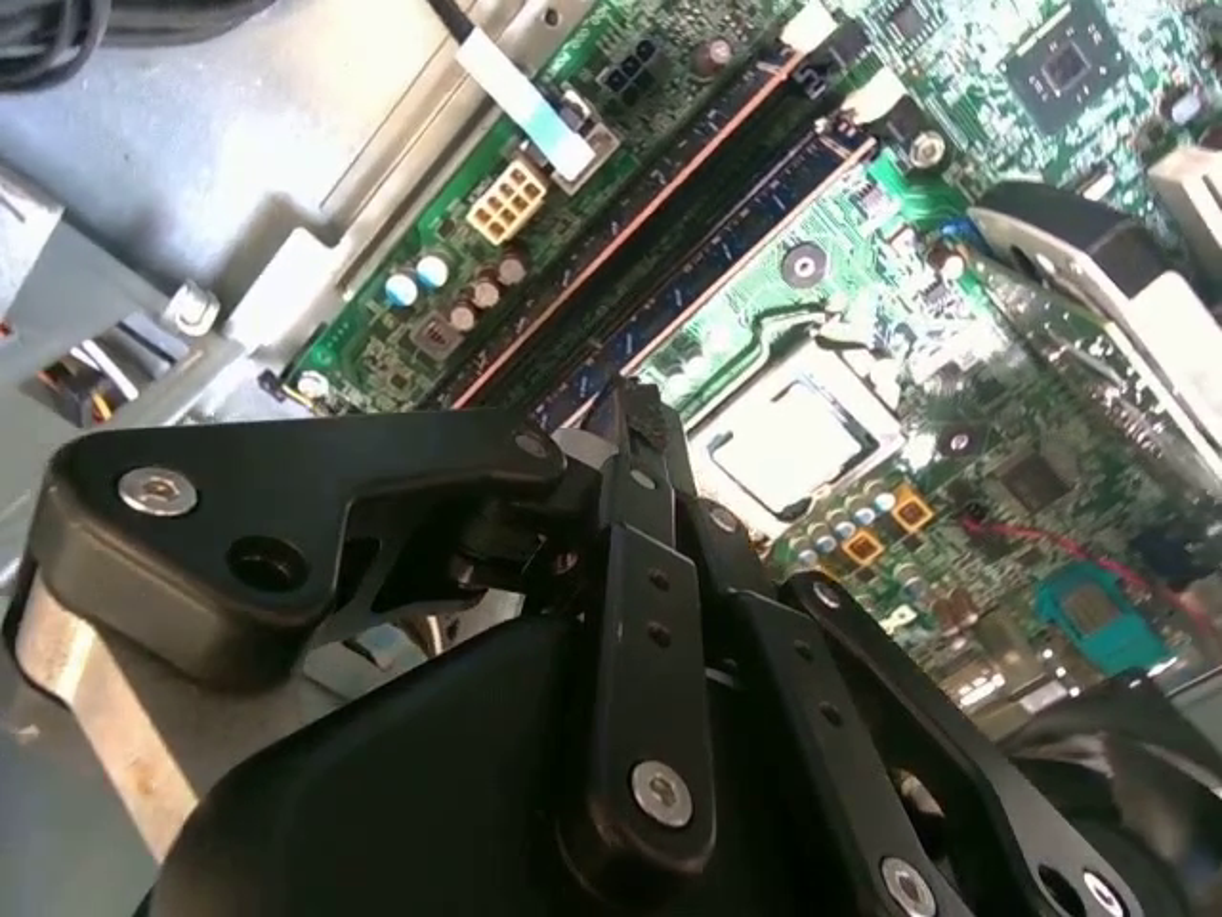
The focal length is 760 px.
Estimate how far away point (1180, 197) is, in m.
0.180
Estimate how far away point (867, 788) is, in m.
0.073
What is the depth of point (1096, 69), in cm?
17.4
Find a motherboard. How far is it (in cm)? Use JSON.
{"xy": [940, 411], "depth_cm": 22.0}
